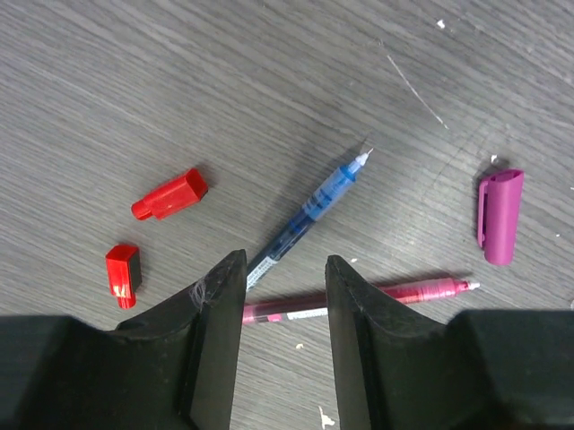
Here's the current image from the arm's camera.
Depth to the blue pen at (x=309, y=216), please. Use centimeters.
14.9
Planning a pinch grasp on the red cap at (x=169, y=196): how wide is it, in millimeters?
13
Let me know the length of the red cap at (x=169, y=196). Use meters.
0.035
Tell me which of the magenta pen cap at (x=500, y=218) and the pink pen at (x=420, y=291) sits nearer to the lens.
magenta pen cap
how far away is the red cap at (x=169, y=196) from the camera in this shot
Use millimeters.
147
